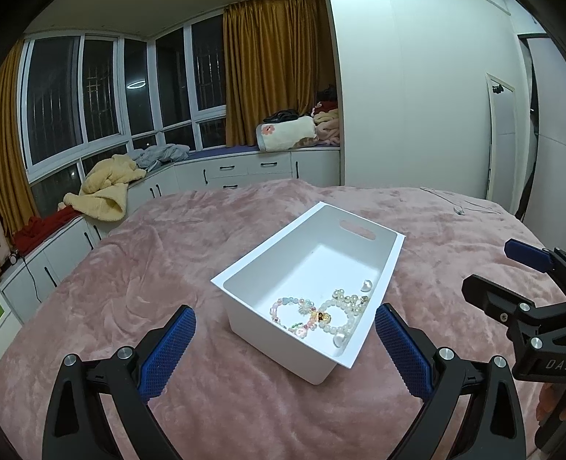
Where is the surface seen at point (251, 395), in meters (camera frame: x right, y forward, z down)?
(-0.038, 0.216, 0.200)

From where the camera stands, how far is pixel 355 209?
0.66 metres

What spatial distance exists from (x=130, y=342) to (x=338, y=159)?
5.416 ft

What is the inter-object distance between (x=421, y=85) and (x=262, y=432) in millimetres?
1658

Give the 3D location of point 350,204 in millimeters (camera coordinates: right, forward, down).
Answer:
(217, 696, -82)

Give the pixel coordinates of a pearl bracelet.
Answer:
(341,313)

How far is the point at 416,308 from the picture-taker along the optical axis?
33.5 centimetres

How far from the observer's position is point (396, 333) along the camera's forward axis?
0.08 meters

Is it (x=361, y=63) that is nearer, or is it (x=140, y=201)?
(x=361, y=63)

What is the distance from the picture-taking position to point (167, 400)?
0.657ft

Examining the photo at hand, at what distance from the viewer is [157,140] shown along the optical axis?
2304 mm

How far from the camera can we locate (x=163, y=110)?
86.40 inches

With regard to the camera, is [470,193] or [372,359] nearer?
[372,359]

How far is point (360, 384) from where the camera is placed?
0.748 feet

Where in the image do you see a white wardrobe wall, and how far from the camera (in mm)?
(409,102), 1055 mm

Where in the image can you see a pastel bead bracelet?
[293, 315]

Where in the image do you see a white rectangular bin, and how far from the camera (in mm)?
(270, 257), 333 mm

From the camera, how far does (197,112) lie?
211.1cm

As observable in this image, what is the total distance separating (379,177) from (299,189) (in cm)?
82.1

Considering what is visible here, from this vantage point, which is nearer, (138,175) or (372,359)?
(372,359)

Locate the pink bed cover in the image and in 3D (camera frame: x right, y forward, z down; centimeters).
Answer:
(143,270), at (-36.9, 50.0, 10.0)

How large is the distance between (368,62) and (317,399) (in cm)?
148.8
